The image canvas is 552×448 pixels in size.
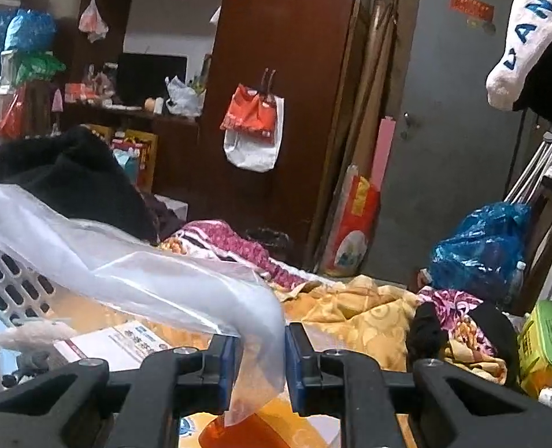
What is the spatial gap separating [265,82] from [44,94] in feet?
5.345

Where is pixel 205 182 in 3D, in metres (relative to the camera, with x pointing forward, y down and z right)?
(2.599, -0.256, -0.428)

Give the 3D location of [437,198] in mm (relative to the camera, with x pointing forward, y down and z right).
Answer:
(2488, -154, 976)

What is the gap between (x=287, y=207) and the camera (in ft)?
8.116

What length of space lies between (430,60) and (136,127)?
1.914 metres

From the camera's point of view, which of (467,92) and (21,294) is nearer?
(21,294)

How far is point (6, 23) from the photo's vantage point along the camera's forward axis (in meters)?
2.527

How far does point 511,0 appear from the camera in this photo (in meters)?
2.072

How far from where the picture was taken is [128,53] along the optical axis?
115.65 inches

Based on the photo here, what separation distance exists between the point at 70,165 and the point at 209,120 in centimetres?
134.3

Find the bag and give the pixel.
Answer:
(172,277)

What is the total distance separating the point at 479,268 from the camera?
131.4 cm

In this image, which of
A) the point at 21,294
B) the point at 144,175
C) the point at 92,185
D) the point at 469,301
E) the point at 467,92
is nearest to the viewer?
the point at 21,294

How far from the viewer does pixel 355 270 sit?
2.630 metres

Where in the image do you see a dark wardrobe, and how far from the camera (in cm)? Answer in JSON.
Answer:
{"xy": [265, 47], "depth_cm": 230.7}

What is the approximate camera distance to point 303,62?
7.402 ft

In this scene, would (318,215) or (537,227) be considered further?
(318,215)

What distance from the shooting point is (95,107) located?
2.776 meters

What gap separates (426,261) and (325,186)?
0.806m
